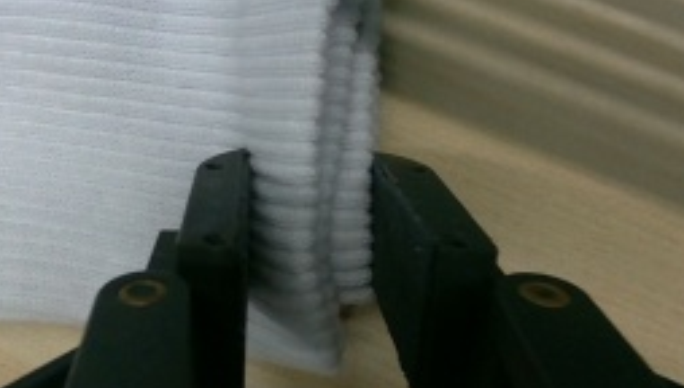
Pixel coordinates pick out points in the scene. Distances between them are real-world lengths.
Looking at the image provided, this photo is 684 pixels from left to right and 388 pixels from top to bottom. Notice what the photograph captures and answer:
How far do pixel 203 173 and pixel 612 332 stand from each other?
55 mm

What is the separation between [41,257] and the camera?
0.10 m

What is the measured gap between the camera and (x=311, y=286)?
0.09 m

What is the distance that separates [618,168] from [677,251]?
0.02m

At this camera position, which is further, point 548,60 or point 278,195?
point 548,60

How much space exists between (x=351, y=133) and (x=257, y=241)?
0.02 m

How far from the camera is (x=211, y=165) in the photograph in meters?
0.09

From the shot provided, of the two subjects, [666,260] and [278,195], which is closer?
[278,195]

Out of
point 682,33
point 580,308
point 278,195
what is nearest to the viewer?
point 580,308

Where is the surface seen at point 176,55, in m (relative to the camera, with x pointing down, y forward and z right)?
(-0.023, 0.092, -0.027)

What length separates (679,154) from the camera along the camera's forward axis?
0.373 feet

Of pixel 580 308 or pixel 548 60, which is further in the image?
pixel 548 60

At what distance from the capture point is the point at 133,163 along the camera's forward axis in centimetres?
9.5

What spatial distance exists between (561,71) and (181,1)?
0.07 meters

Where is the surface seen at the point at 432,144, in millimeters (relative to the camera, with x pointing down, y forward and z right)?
(-10, 114, 17)

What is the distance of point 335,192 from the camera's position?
0.301 ft

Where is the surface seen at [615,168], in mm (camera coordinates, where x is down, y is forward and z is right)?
(-5, 114, 49)

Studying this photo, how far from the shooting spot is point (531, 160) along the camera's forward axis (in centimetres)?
11.4

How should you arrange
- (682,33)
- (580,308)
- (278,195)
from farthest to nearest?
(682,33)
(278,195)
(580,308)

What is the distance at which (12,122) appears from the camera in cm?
9.5

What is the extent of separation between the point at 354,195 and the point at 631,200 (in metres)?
0.06

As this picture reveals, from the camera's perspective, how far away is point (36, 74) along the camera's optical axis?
9.4 centimetres

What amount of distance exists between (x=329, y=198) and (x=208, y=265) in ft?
0.09
